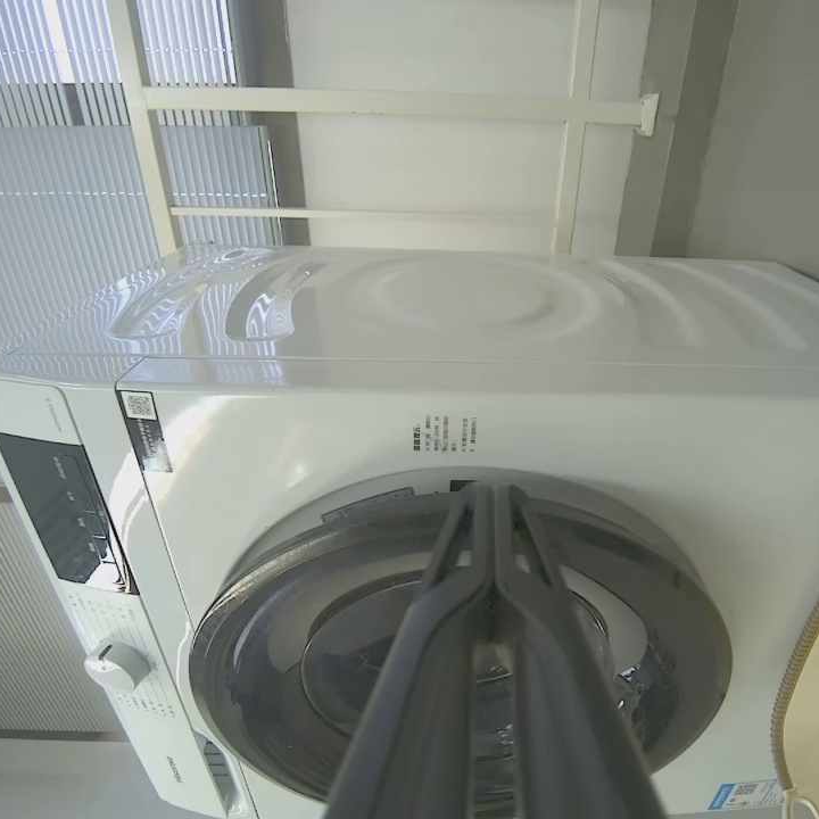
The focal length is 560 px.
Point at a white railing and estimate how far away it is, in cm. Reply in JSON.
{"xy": [580, 112], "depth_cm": 103.5}
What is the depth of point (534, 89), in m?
1.064
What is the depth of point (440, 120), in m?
1.074
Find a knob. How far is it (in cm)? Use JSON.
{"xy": [115, 663], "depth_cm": 47.9}
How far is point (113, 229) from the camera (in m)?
1.187
